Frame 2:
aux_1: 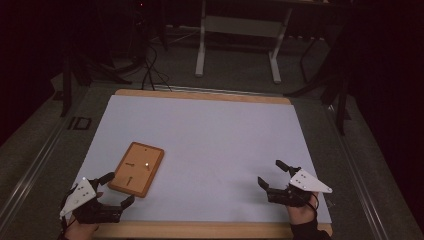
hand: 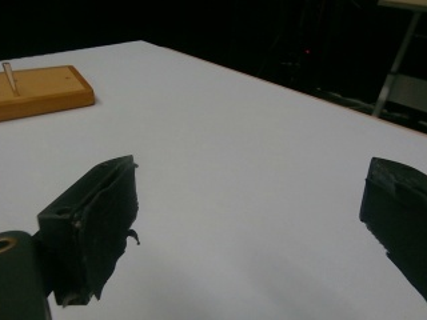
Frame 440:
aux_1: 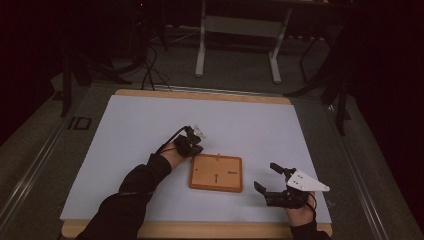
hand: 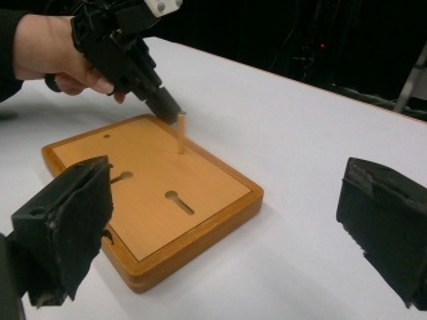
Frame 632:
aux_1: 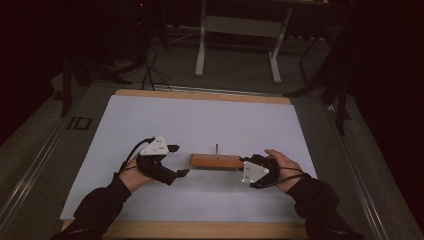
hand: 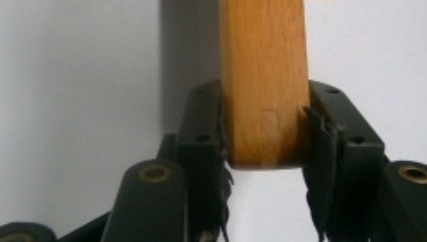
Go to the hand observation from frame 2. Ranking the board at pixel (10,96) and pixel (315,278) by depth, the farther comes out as the board at pixel (10,96).
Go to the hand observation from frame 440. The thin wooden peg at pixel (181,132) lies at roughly two hundred seventy-five millimetres from the camera.
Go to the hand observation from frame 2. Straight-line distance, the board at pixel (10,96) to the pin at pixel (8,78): twenty-three millimetres.
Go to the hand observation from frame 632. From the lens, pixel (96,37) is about one hundred seventy-two millimetres away.
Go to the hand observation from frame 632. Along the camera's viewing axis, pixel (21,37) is one hundred fifty-three millimetres out.
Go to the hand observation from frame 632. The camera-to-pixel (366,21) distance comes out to three hundred eight millimetres.
